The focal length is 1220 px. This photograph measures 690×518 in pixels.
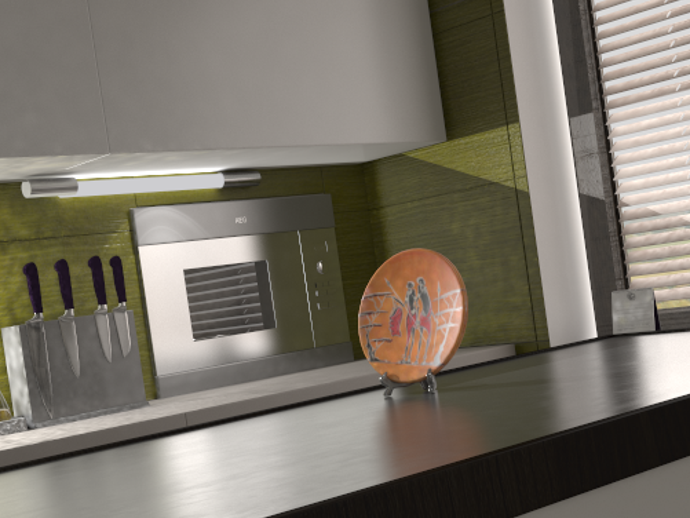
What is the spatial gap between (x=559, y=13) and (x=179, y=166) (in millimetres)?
1053

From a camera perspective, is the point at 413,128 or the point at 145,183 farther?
the point at 413,128

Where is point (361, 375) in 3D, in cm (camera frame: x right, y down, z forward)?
(4, 26, 278)

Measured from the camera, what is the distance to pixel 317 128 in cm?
294

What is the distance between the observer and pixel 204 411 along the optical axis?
2452 mm

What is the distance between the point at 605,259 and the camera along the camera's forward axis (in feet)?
10.3

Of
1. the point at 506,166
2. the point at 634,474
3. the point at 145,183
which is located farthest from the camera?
the point at 506,166

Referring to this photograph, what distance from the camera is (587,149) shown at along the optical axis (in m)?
3.17

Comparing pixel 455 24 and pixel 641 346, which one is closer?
pixel 641 346

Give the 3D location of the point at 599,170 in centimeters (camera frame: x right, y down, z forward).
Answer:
(64, -22, 315)

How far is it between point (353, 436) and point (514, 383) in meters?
0.39

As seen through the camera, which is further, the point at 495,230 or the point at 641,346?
the point at 495,230

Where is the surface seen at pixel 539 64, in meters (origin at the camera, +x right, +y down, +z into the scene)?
(0.49, -0.49, 3.20)

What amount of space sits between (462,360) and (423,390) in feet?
4.45

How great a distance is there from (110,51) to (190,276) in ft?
2.22

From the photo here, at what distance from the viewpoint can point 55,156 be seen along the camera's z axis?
8.01ft

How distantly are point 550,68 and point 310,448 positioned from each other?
7.25ft

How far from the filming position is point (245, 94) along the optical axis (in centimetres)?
280

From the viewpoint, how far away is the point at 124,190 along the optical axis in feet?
9.52

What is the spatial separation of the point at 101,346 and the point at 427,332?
4.00 feet

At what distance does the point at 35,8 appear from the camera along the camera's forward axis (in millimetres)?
2444

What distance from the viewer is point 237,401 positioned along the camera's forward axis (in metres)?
2.51

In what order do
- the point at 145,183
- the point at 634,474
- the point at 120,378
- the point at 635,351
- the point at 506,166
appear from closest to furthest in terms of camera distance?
the point at 634,474
the point at 635,351
the point at 120,378
the point at 145,183
the point at 506,166
